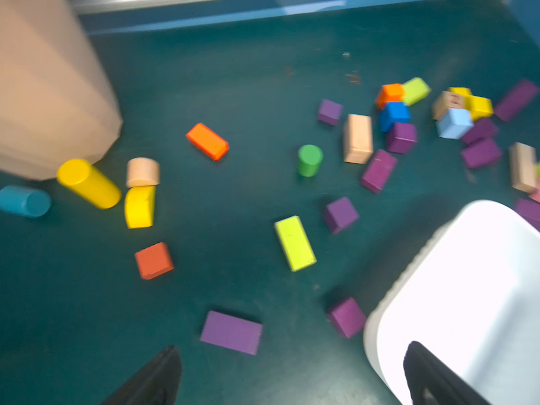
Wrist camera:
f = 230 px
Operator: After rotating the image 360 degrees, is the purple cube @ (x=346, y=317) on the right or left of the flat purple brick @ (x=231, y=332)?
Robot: right
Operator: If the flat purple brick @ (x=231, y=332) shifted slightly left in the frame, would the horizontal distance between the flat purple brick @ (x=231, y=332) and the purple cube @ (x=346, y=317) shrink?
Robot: no
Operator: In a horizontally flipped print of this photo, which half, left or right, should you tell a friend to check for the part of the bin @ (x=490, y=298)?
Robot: left
